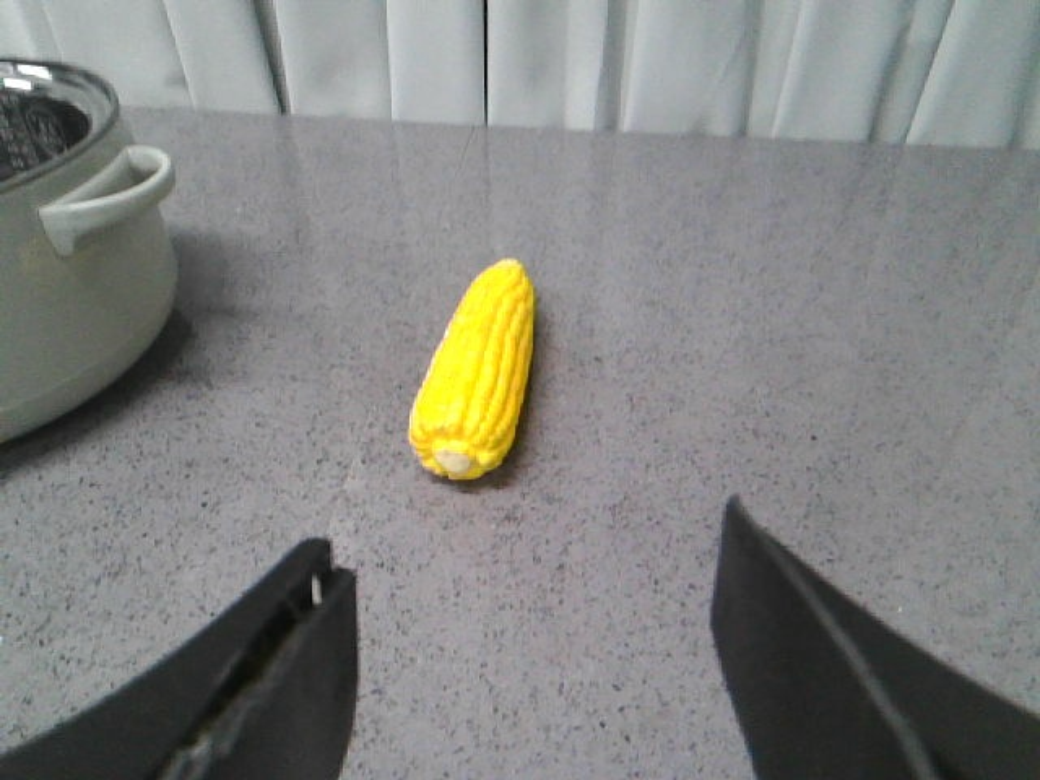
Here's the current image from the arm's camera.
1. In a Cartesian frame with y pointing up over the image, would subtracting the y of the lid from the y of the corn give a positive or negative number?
negative
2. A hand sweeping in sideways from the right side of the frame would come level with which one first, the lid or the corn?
the corn
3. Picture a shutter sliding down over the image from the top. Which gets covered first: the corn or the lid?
the lid
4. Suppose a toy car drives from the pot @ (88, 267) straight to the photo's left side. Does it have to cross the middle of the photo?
no
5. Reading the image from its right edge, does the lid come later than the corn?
yes
